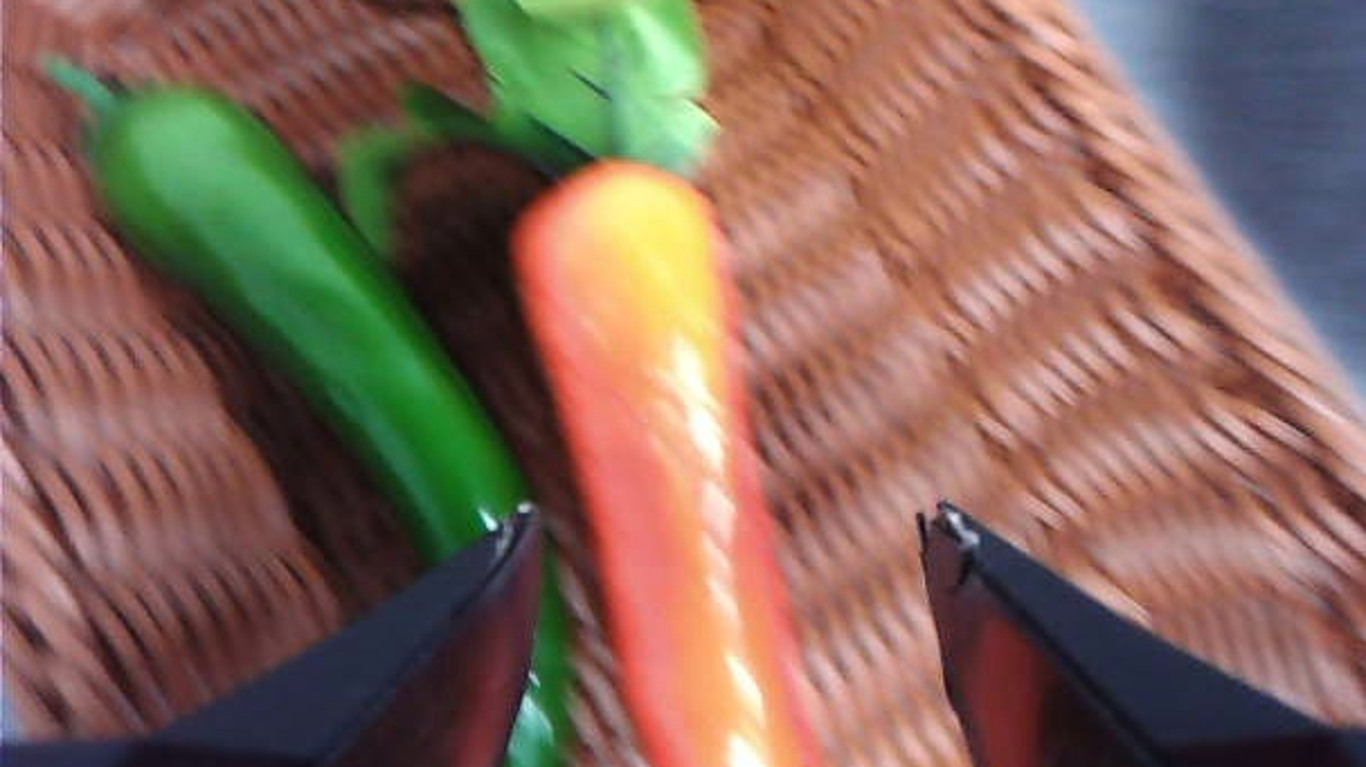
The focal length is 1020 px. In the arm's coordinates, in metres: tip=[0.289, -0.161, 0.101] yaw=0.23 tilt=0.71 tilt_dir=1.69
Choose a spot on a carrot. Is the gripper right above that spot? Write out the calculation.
Carrot: at (664, 493)
Where the gripper would land: (716, 614)
Gap right in the picture ≈ -0.010 m
Gap up in the picture ≈ 0.021 m
Picture right, in the arm's axes = (cos(yaw), sin(yaw)) = (cos(0.23), sin(0.23)) = (0.974, 0.228)
Picture up, in the arm's axes = (-sin(yaw), cos(yaw)) = (-0.228, 0.974)
Move = gap right × picture right + gap up × picture up = -0.010 × (0.974, 0.228) + 0.021 × (-0.228, 0.974) = (-0.015, 0.018) m
Target = tip + move = (0.289, -0.161) + (-0.015, 0.018) = (0.274, -0.143) m
Distance to move = √((-0.015)² + 0.018²) = 0.023 m
Lined up (within 0.02 m)? 0.023 ≥ 0.02, so no
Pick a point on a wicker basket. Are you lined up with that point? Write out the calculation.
Wicker basket: at (1013, 403)
Where the gripper would land: (716, 614)
Gap right in the picture ≈ 0.064 m
Gap up in the picture ≈ 0.044 m
Picture right, in the arm's axes = (cos(yaw), sin(yaw)) = (cos(0.23), sin(0.23)) = (0.974, 0.228)
Picture up, in the arm's axes = (-sin(yaw), cos(yaw)) = (-0.228, 0.974)
Move = gap right × picture right + gap up × picture up = 0.064 × (0.974, 0.228) + 0.044 × (-0.228, 0.974) = (0.052, 0.057) m
Target = tip + move = (0.289, -0.161) + (0.052, 0.057) = (0.341, -0.104) m
Distance to move = √(0.052² + 0.057²) = 0.077 m
Lined up (within 0.02 m)? 0.077 ≥ 0.02, so no
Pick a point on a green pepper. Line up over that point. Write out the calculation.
Green pepper: at (295, 311)
Where the gripper would land: (716, 614)
Gap right in the picture ≈ -0.074 m
Gap up in the picture ≈ 0.052 m
Picture right, in the arm's axes = (cos(yaw), sin(yaw)) = (cos(0.23), sin(0.23)) = (0.974, 0.228)
Picture up, in the arm's axes = (-sin(yaw), cos(yaw)) = (-0.228, 0.974)
Move = gap right × picture right + gap up × picture up = -0.074 × (0.974, 0.228) + 0.052 × (-0.228, 0.974) = (-0.084, 0.034) m
Target = tip + move = (0.289, -0.161) + (-0.084, 0.034) = (0.205, -0.127) m
Distance to move = √((-0.084)² + 0.034²) = 0.091 m
Lined up before moving (within 0.02 m)? 0.091 ≥ 0.02, so no
